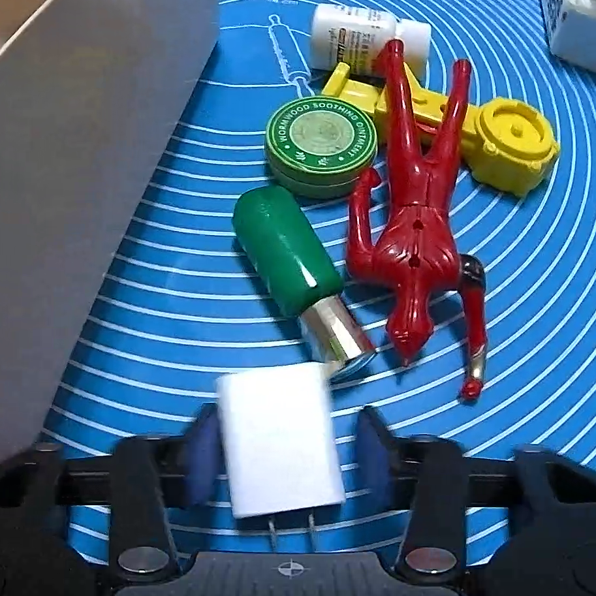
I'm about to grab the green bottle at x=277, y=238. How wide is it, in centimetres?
Approx. 2.4 cm

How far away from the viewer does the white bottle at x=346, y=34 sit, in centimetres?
Approx. 21.9 cm

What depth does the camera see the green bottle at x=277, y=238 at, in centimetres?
Approx. 17.8 cm

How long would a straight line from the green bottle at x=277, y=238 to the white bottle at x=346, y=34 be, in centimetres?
Approx. 12.4 cm

